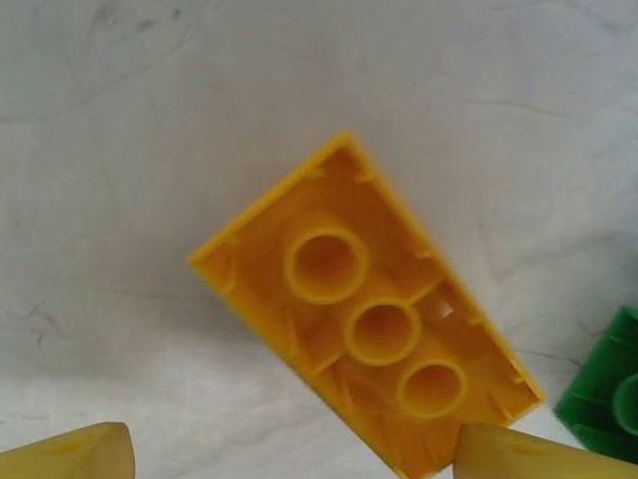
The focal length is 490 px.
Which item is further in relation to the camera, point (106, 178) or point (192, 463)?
point (192, 463)

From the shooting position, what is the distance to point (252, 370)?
10.9 centimetres

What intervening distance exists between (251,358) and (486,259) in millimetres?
56

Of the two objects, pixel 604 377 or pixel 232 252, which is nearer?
pixel 232 252

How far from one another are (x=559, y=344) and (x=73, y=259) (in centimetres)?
11.0

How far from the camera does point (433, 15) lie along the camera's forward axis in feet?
0.30

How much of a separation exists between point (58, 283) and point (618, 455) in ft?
0.41

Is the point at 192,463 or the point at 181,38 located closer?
the point at 181,38

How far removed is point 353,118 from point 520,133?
0.03m

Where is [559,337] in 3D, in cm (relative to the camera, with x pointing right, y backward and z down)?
(5.6, -11.6, 2.3)

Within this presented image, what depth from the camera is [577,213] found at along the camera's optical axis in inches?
4.22

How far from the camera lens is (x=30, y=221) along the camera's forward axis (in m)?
0.09

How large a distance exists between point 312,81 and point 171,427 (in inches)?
3.24

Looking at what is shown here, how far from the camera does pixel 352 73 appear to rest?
93 mm

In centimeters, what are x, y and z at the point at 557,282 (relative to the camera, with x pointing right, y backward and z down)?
(5.3, -11.2, 1.0)

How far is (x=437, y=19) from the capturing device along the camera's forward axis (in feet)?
0.30

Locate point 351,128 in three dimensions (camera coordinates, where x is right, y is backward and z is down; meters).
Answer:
(0.006, -0.096, -0.021)

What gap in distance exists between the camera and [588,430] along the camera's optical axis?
0.372ft

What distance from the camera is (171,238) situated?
98mm

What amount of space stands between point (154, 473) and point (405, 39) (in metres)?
0.11

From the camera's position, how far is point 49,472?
66 mm
